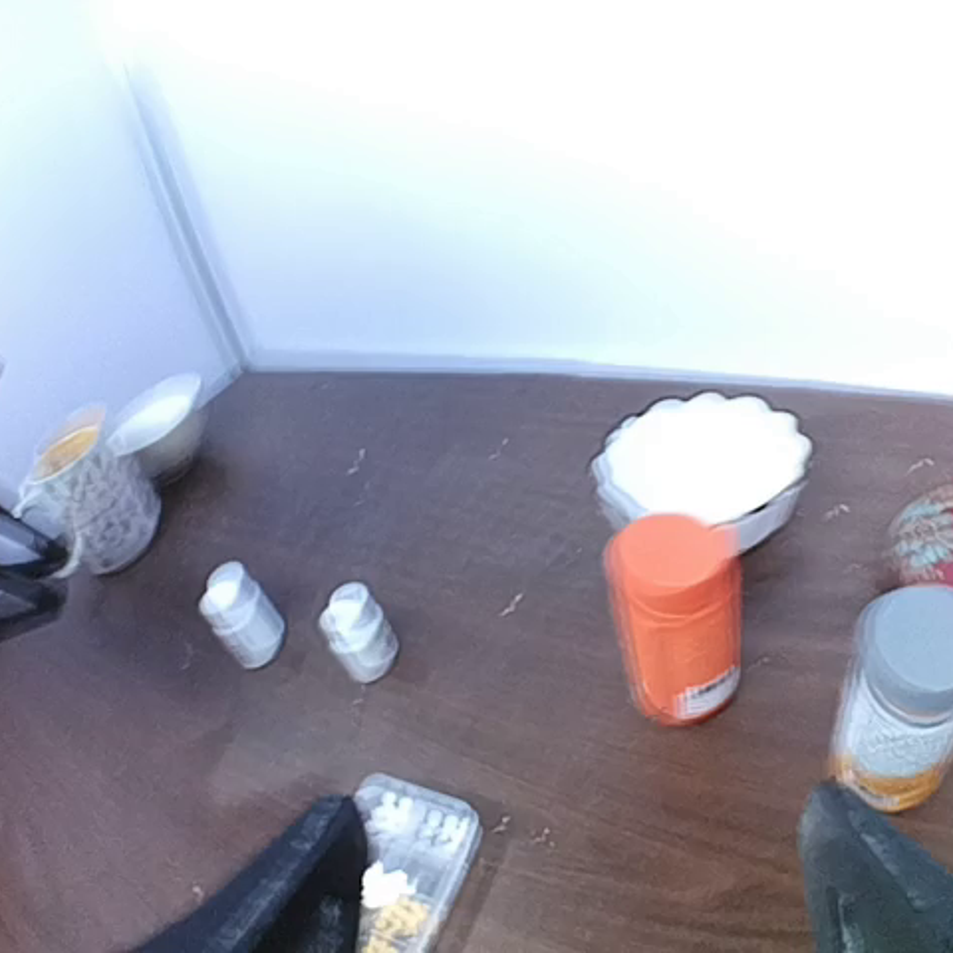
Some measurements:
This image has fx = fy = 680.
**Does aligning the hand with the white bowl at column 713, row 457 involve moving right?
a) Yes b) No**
a

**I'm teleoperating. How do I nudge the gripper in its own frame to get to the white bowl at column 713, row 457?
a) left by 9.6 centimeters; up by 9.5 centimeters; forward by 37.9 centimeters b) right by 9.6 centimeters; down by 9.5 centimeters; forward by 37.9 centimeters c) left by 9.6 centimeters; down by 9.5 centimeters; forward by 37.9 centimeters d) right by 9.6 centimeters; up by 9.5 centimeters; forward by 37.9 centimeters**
b

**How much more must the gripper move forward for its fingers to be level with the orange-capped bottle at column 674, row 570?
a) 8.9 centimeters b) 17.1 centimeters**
b

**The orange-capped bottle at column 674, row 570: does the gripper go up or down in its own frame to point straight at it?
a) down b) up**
a

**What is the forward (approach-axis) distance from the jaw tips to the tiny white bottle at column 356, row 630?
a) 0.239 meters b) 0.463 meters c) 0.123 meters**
a

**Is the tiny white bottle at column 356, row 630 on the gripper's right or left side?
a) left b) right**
a

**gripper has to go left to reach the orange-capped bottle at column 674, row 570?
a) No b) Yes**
a

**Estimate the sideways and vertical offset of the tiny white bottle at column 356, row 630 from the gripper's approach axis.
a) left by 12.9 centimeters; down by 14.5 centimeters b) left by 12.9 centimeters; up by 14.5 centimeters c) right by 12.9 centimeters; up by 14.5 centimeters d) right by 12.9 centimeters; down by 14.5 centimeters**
a

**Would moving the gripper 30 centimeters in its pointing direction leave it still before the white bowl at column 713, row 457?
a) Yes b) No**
a

